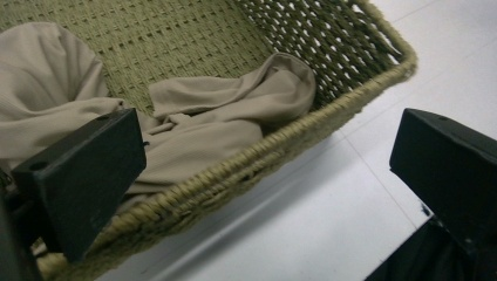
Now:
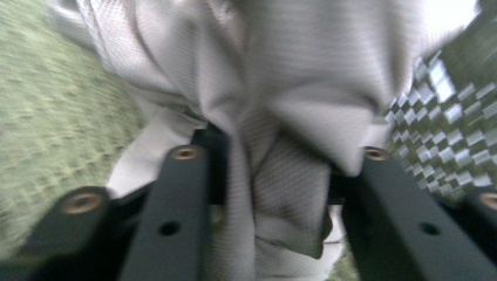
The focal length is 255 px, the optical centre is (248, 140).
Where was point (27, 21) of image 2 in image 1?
out of view
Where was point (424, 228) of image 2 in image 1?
on the gripper
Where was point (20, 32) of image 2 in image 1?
out of view
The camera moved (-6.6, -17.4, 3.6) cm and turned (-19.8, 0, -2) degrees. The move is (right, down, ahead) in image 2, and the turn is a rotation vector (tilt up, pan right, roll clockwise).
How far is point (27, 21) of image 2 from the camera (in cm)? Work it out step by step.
Match in image 1: out of view, so can't triangulate
Depth ≈ 16.3 cm
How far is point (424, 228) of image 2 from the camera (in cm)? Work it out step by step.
Match in image 1: it moves with the camera, so can't triangulate
Depth ≈ 5.6 cm
